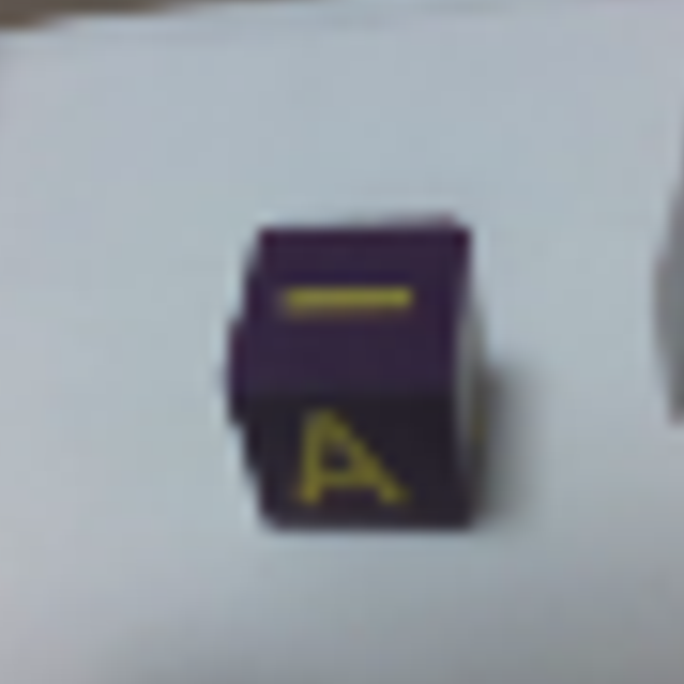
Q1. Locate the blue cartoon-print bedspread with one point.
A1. I don't see the blue cartoon-print bedspread anywhere in the frame.

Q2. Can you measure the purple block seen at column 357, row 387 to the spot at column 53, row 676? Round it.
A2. Estimated: 3 inches.

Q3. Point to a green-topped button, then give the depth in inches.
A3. This image doesn't seem to have a green-topped button in it.

